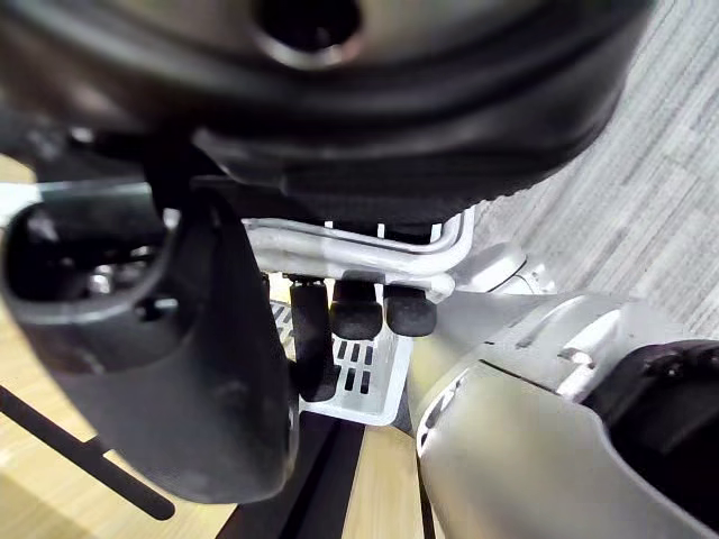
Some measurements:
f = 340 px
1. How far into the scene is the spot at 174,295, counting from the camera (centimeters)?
4.5 cm
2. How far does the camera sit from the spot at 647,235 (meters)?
0.636 m
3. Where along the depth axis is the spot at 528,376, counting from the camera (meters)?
0.159 m
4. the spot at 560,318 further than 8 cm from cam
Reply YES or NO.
YES
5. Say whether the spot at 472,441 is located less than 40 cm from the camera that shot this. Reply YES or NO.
YES
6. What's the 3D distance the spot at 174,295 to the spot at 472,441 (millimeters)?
147 mm
